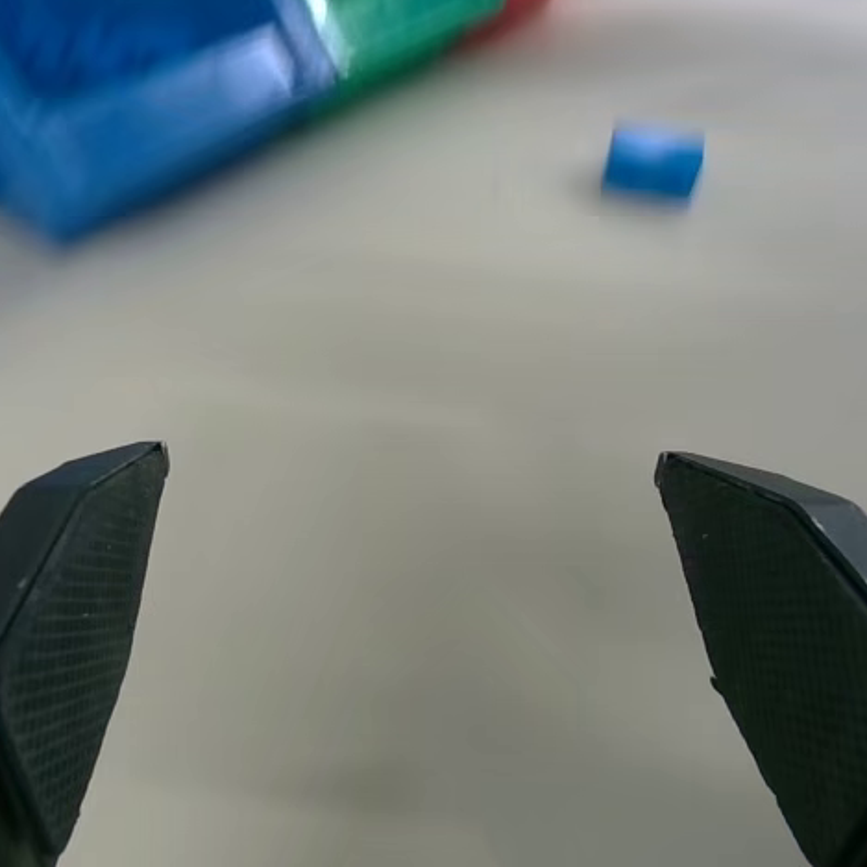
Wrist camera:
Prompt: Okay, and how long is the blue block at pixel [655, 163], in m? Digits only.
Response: 0.031

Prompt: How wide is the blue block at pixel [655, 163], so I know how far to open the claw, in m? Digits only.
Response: 0.022

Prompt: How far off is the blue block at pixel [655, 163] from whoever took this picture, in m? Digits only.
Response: 0.250

